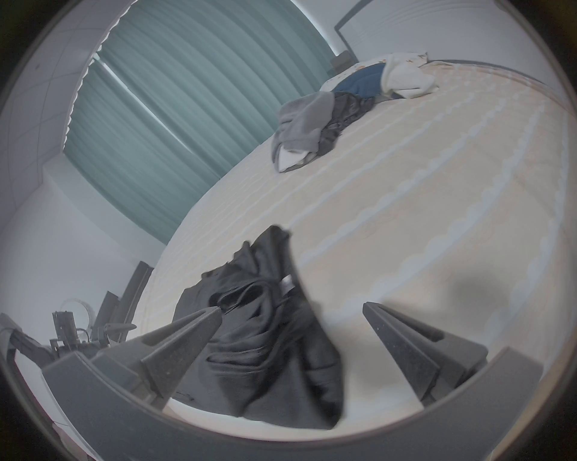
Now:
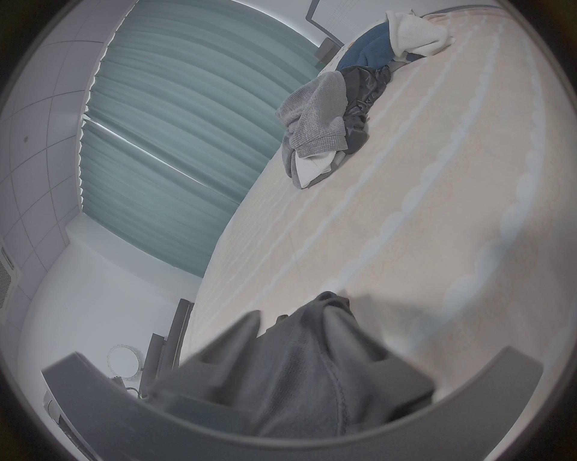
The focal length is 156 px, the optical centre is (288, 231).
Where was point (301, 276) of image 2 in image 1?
[264, 225]
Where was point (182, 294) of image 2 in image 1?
[142, 257]
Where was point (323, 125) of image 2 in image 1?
[305, 132]
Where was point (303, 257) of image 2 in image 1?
[268, 214]
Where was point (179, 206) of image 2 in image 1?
[160, 166]
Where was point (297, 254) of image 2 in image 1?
[264, 212]
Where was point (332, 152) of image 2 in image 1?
[305, 151]
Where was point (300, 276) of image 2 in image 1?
[264, 224]
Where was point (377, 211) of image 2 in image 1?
[319, 190]
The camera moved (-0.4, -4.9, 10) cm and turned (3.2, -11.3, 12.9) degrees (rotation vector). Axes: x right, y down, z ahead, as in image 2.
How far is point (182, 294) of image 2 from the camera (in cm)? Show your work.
Same point in image 1: (142, 257)
Lens distortion: too large to triangulate
Depth by eye ≈ 200.7 cm
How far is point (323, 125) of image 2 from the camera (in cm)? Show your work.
Same point in image 1: (305, 132)
Lens distortion: too large to triangulate
Depth by eye ≈ 19.9 cm
